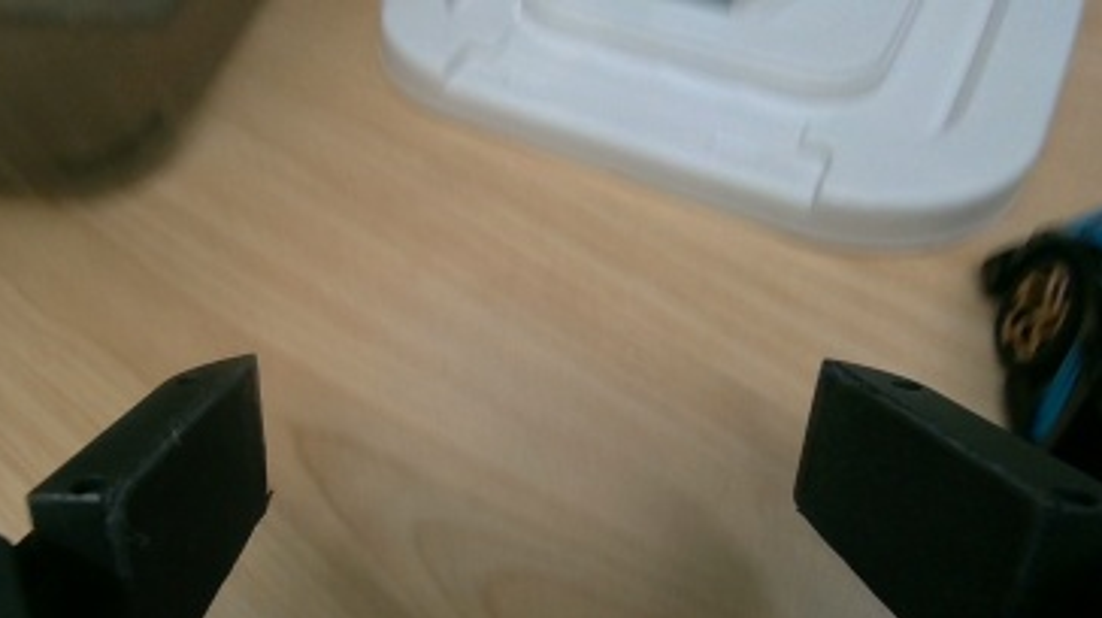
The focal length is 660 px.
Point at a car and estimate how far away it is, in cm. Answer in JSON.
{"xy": [1058, 343], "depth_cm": 11.1}
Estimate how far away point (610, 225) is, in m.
0.150
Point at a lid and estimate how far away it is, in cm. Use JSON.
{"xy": [761, 104], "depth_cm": 15.8}
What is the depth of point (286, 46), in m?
0.196
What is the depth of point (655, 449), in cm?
12.1
